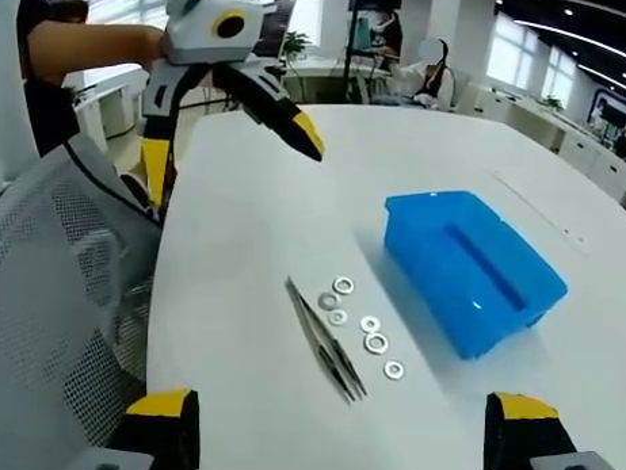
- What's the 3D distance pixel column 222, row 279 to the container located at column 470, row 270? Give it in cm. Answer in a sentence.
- They're about 25.1 cm apart.
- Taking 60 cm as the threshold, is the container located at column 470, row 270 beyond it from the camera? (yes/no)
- No.
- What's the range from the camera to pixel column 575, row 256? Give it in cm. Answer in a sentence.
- The depth is 30.0 cm.
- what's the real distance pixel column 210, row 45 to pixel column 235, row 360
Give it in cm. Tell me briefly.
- Approximately 24.9 cm.
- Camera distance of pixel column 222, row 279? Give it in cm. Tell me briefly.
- Somewhere near 25.5 cm.
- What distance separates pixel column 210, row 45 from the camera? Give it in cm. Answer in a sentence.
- Its depth is about 18.8 cm.
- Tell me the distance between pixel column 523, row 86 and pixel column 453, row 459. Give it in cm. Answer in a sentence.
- I'd say 617.9 cm.
